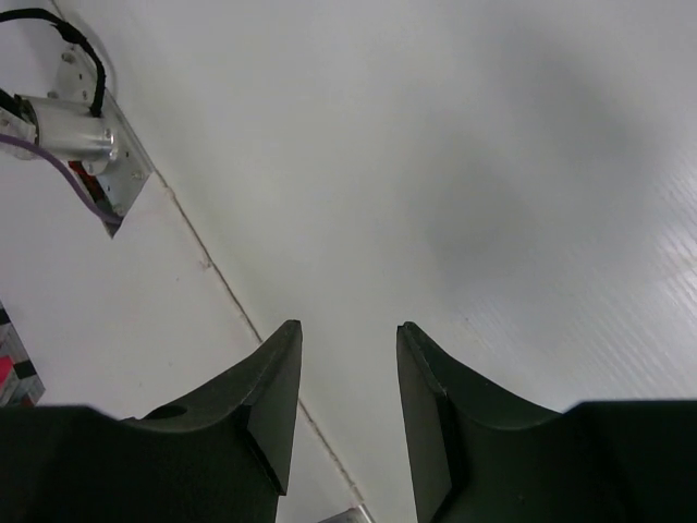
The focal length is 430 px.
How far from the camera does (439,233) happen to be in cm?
31.7

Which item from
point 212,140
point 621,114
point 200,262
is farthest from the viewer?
point 200,262

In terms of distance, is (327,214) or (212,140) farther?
(212,140)

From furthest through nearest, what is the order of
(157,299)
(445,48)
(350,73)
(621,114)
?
(157,299)
(350,73)
(445,48)
(621,114)

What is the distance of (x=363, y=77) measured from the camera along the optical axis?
0.33 m

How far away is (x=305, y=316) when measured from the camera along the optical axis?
15.73 inches

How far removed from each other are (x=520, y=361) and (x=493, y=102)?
0.586 feet

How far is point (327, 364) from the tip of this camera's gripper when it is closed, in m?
0.26

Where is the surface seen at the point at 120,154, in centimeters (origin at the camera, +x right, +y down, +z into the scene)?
(-27.1, -12.9, 48.8)

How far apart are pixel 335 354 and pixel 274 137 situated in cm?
20.1

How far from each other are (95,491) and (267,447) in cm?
5.6

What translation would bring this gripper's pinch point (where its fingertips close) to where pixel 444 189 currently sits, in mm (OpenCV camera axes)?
(66, -78, 160)

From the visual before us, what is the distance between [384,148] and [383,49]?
0.233ft

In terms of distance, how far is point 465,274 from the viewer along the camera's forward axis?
0.31 m

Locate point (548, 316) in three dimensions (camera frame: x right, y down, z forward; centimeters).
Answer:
(13.0, 3.4, 28.9)

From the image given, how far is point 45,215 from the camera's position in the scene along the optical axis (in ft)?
2.01

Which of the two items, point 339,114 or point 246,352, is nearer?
point 339,114

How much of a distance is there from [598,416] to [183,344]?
1.698 feet

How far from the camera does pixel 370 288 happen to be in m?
0.36

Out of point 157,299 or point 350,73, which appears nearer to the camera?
point 350,73

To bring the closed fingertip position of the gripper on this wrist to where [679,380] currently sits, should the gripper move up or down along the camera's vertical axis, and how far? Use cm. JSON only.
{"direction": "down", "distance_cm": 4.7}

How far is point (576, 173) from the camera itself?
10.41 inches

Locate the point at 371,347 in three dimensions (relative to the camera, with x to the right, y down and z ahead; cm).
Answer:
(1.3, 6.9, 36.8)

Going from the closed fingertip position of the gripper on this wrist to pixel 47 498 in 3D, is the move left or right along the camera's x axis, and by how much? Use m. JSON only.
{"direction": "left", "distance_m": 0.020}

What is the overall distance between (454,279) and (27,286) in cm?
71.0

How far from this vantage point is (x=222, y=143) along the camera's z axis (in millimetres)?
413

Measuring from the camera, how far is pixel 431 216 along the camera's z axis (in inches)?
12.51
